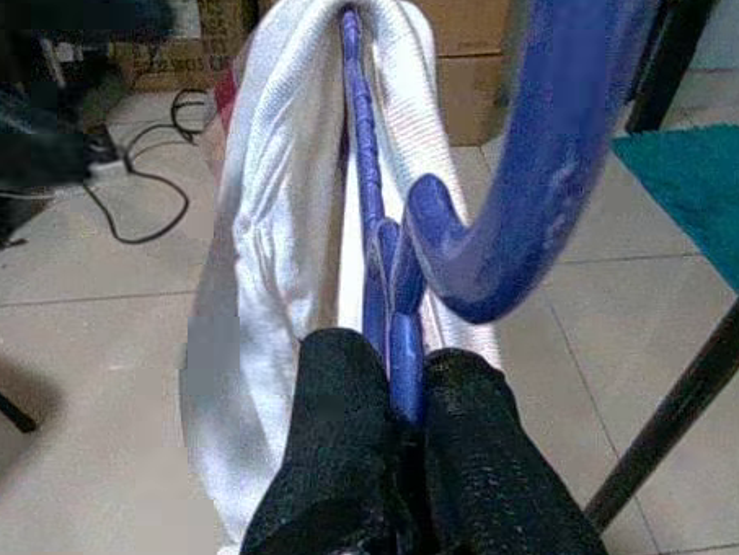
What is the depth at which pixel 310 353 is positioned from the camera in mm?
90

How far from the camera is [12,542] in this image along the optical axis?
0.855m

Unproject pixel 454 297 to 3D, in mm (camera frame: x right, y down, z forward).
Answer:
(8, 2, 63)

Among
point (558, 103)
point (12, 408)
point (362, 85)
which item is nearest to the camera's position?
point (558, 103)

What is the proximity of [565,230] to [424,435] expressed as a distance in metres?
0.031

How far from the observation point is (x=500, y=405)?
77 millimetres

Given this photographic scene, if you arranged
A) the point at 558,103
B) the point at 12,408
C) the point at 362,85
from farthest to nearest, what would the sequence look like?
the point at 12,408 > the point at 362,85 > the point at 558,103

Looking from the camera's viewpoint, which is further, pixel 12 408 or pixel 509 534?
pixel 12 408

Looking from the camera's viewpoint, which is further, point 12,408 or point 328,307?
point 12,408

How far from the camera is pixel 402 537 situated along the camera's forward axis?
62 millimetres

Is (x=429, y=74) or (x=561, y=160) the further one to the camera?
(x=429, y=74)

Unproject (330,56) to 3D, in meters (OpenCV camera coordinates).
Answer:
(-0.010, -0.055, 0.166)

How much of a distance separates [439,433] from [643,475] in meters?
0.487

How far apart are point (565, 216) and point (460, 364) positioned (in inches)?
1.23

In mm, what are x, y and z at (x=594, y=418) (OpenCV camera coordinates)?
(330, 208, 965)

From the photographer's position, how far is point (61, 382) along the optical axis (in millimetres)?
1019

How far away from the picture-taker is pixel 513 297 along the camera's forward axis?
0.200 feet

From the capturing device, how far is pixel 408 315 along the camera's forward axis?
0.293 ft

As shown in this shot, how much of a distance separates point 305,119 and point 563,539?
129mm

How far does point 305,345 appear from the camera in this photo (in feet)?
0.310

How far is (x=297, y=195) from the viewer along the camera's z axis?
16.9 cm

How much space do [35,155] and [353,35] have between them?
0.086 meters

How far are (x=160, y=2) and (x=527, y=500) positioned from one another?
198mm
